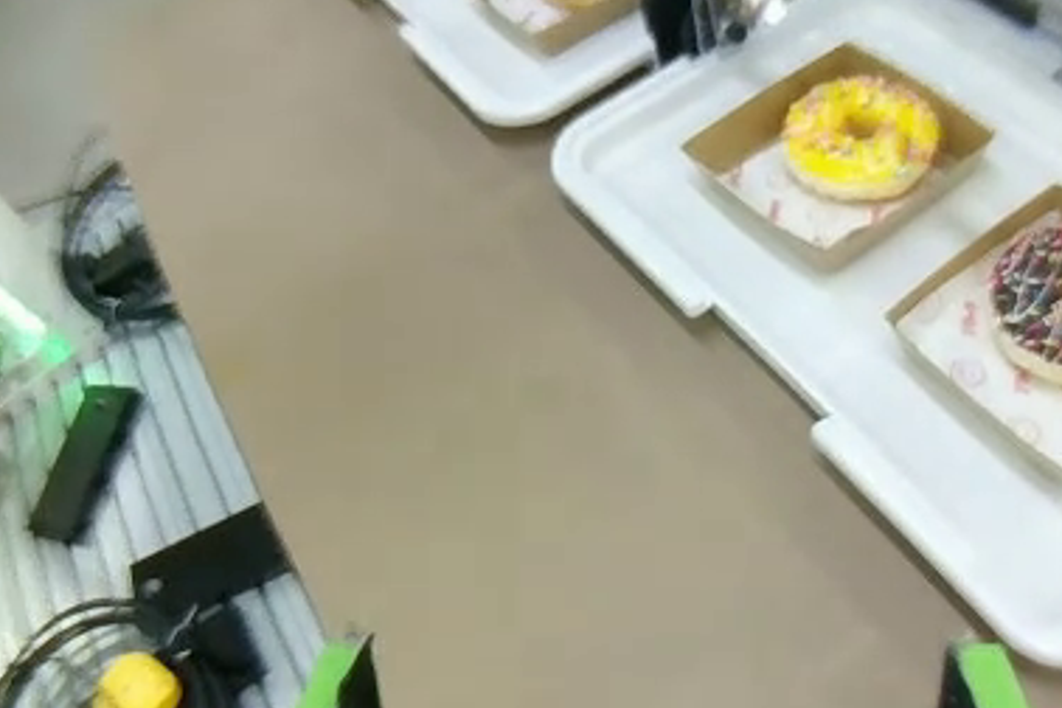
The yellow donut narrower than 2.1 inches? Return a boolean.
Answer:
false
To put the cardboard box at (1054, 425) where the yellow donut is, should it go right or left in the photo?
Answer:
left
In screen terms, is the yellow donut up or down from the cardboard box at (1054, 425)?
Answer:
up
